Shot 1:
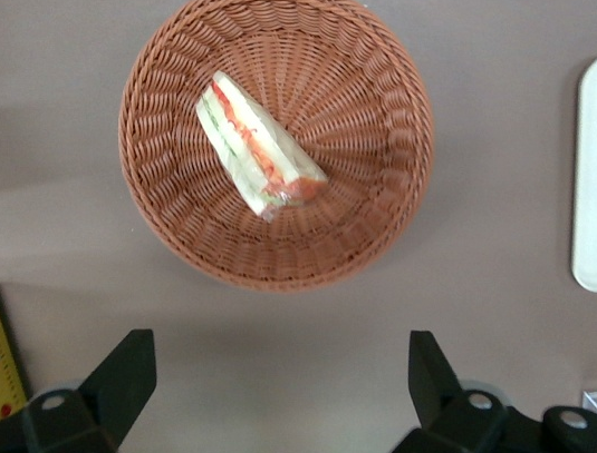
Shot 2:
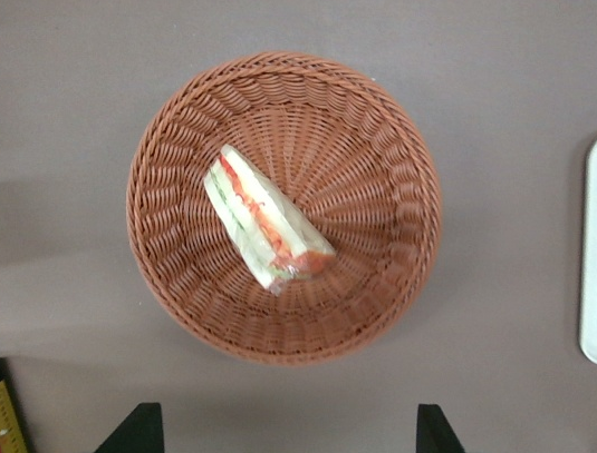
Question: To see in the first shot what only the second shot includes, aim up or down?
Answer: up

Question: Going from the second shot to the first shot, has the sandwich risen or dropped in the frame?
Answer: risen

